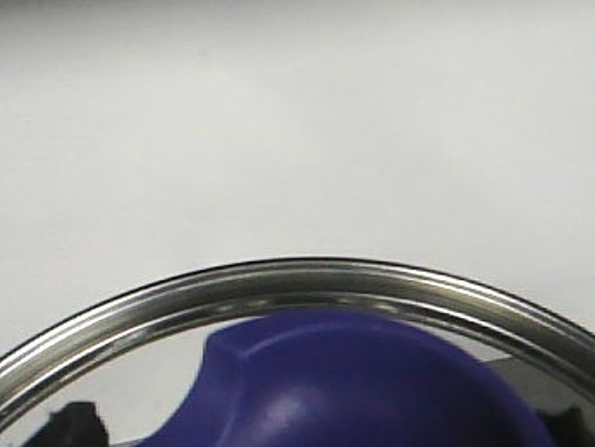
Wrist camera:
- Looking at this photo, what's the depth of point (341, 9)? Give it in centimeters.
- Estimated at 38.6 cm.
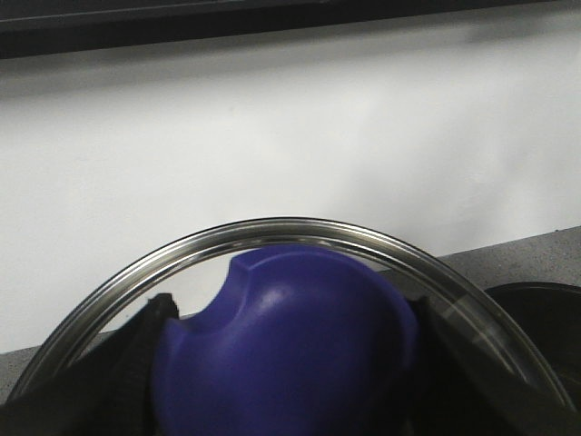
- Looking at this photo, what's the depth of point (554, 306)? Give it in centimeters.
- Estimated at 31.6 cm.
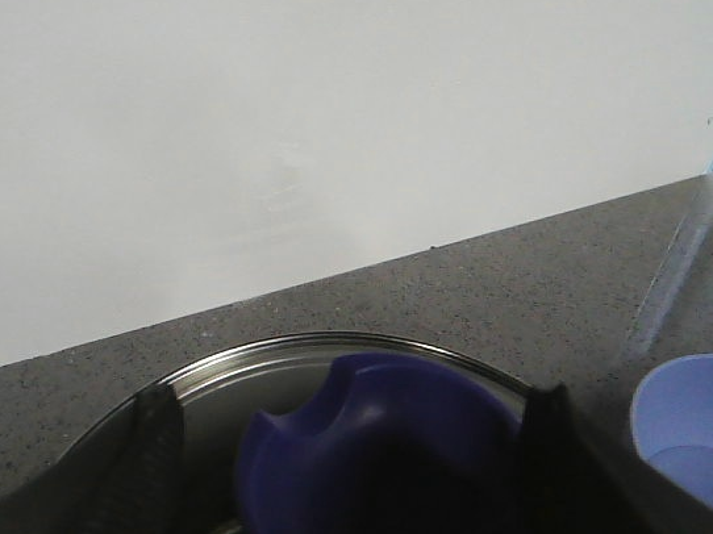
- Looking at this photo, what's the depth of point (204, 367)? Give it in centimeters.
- Estimated at 19.9 cm.
